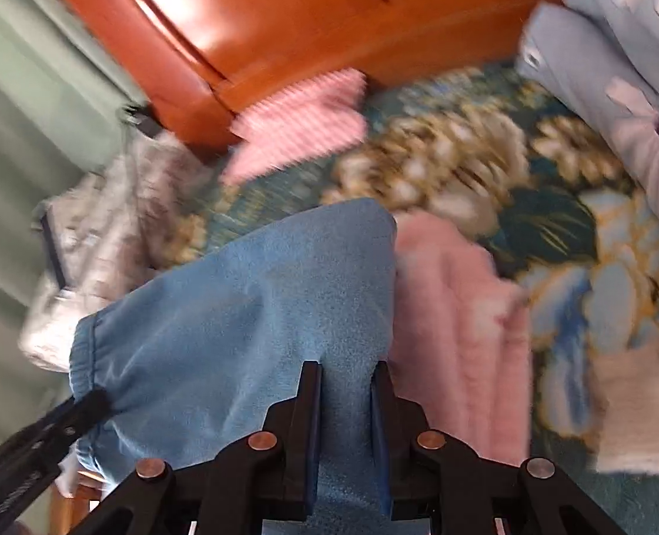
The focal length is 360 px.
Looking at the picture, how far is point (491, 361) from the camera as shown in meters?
0.16

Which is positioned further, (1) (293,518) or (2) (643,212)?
(2) (643,212)

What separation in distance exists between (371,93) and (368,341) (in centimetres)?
44.5

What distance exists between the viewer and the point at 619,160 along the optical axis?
0.731 feet

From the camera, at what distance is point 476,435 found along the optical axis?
0.14 metres

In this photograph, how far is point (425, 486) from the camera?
6.3cm

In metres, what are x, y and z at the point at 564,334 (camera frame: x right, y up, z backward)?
(0.154, -0.043, -0.199)

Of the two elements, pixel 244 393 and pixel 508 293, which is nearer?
pixel 244 393

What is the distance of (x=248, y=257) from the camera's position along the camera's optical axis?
0.18 metres

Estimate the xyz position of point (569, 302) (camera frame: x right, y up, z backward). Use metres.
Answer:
(0.163, -0.023, -0.207)

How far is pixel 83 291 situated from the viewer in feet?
1.42

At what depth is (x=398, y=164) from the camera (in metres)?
0.36

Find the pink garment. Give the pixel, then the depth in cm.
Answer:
[465,316], 16.8 cm

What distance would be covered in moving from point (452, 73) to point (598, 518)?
19.18 inches

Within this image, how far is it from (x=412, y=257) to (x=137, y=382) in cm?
16.0

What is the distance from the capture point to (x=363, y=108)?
0.45 m

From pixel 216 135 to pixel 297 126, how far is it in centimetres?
20.3

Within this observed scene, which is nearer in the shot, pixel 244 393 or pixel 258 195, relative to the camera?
pixel 244 393
